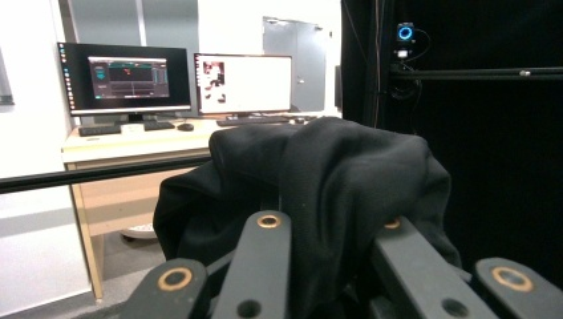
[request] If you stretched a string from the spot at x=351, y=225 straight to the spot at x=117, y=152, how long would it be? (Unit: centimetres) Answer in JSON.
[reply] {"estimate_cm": 129.0}
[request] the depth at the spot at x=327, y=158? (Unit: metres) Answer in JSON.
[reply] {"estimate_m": 0.081}
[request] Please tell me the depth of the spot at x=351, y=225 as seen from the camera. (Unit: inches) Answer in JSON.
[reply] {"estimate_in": 3.0}
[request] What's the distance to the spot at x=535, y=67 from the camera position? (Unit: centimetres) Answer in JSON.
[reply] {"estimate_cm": 102.0}
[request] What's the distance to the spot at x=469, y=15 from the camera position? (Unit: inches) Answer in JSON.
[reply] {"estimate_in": 48.1}
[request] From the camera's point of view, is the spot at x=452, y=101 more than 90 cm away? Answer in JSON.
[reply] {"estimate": true}
